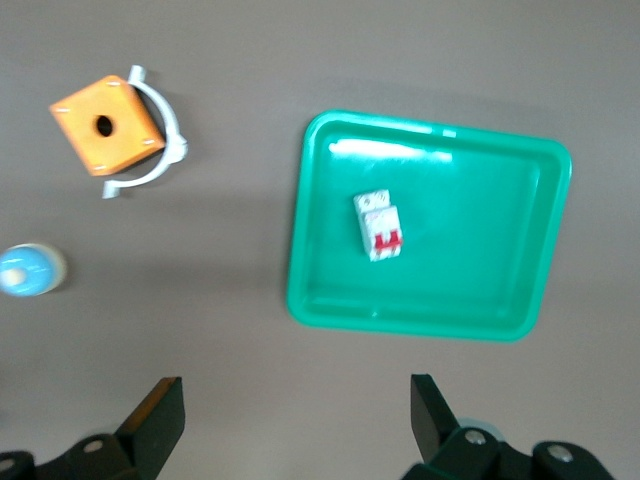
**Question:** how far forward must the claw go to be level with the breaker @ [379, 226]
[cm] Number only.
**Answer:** 27.2

